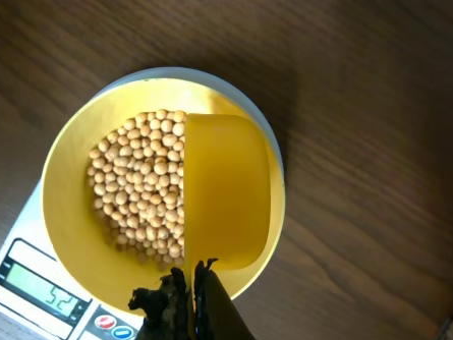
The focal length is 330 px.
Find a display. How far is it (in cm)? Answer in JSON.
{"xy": [23, 279], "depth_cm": 23.2}
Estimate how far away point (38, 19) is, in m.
0.23
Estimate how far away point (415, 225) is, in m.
0.25
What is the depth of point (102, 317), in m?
0.23
